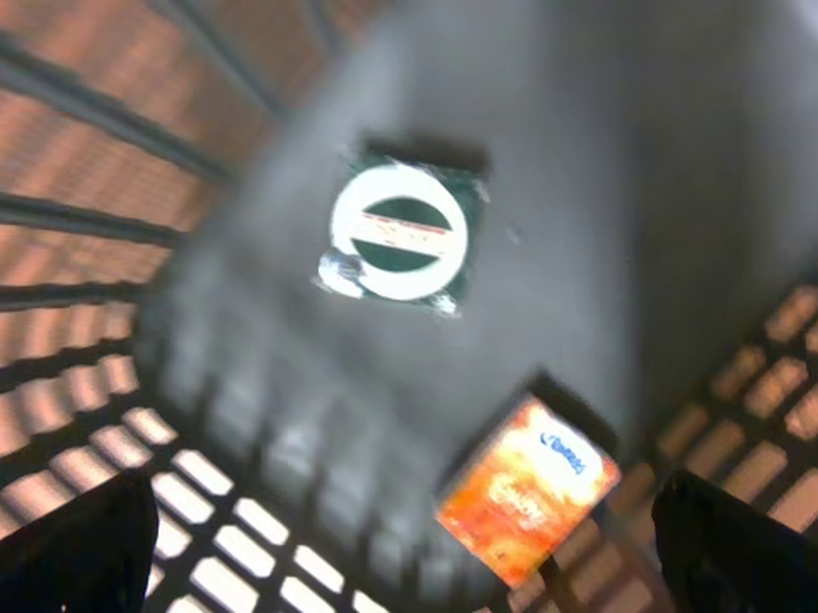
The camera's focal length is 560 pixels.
Which ways, and how much each, should the gripper shift so its fingertips land on the green wipes packet in centimeters? Leave out the unit. Use signs: + is right and up and forward.
0.4, 0.7, 16.6

